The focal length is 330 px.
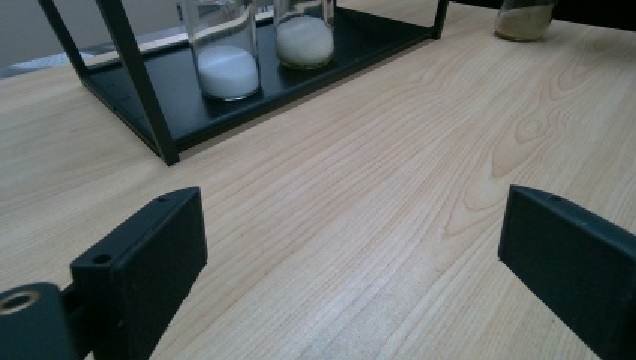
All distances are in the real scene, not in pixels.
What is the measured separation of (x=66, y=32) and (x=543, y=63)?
1.666 feet

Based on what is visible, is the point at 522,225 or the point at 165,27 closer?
the point at 522,225

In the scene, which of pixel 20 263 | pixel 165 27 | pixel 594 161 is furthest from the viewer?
pixel 165 27

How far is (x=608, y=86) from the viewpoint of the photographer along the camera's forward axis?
0.337m

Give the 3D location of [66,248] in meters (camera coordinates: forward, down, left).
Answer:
(0.182, 0.038, 0.141)

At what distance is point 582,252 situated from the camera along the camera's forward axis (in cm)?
6.6

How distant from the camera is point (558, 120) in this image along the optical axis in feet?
0.931

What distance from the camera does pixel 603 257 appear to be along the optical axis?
0.202 feet

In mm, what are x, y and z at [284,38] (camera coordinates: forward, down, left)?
(330, -144, 34)

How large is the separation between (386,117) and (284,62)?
13.5 cm

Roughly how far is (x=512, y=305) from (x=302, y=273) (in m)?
0.102

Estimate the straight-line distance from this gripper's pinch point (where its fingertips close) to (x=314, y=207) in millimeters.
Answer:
93

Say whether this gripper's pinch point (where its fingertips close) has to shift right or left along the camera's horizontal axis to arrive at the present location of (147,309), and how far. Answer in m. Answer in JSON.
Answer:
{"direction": "left", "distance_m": 0.045}

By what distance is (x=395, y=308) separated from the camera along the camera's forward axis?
0.504 feet

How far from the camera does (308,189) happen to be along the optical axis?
21.8 centimetres

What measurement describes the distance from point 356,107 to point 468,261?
17.9cm

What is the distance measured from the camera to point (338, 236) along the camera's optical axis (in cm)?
18.7

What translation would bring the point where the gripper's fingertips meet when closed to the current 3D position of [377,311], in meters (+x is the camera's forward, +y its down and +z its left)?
(0.039, 0.054, -0.018)

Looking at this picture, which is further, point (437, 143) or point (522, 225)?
point (437, 143)

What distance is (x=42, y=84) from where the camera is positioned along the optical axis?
1.149 feet

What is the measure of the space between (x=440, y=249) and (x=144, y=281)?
15.4cm

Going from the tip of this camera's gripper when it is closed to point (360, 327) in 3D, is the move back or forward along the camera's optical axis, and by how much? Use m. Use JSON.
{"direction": "forward", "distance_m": 0.033}

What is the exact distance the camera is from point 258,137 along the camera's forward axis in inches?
10.48

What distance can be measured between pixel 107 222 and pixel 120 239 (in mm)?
155

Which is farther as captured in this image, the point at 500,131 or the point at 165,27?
the point at 165,27

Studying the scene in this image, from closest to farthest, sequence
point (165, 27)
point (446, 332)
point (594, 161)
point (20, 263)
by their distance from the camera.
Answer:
point (446, 332)
point (20, 263)
point (594, 161)
point (165, 27)

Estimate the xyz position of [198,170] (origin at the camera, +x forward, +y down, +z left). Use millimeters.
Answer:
(235, -7, 86)
